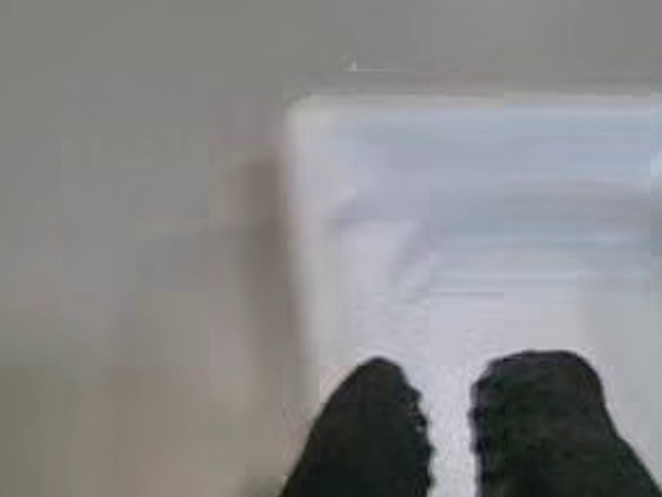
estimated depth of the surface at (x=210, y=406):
0.186 m.
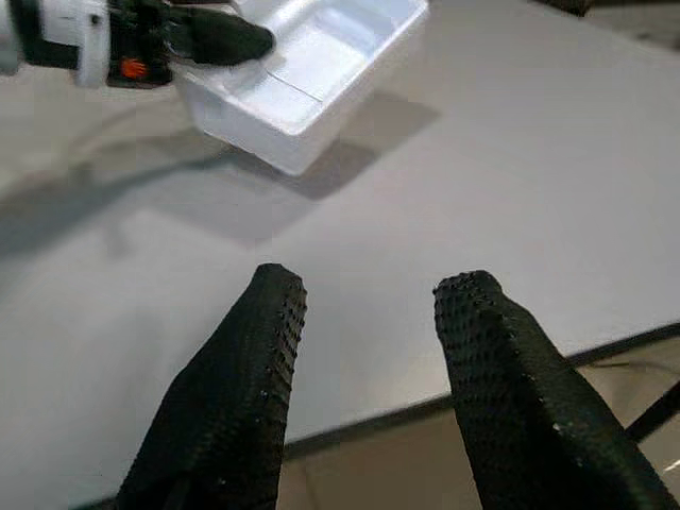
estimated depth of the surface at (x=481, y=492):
0.073 m.
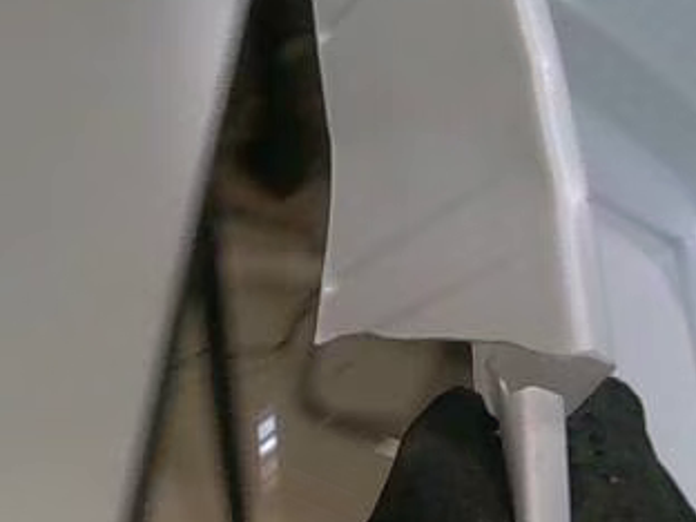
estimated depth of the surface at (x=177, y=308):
0.270 m.
